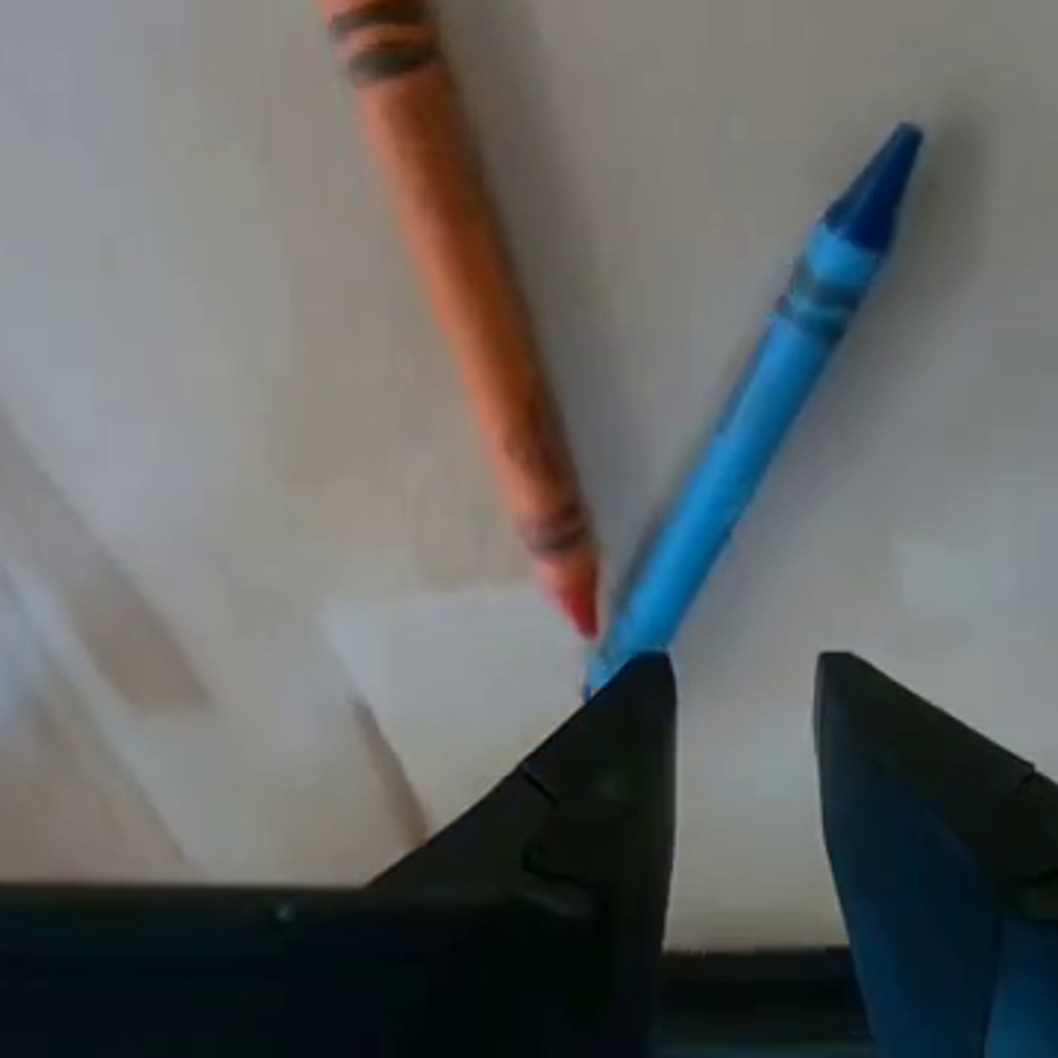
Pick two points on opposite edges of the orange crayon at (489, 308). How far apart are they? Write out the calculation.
Real size ~ 1.1 cm
Edge pixels: (438, 326), (524, 297)
Apparent size = sqrt((524 - 438)**2 + (326 - 297)**2) = 91 px
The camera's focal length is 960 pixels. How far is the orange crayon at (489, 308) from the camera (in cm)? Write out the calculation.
Depth = focal length * real size / apparent size = 960 * 1.1 / 91 = 11.6 cm
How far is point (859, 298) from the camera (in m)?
0.105
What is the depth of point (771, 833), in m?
0.180
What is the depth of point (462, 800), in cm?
18.1
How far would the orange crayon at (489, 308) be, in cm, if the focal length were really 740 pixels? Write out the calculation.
Depth = focal length * real size / apparent size = 740 * 1.1 / 91 = 8.9 cm
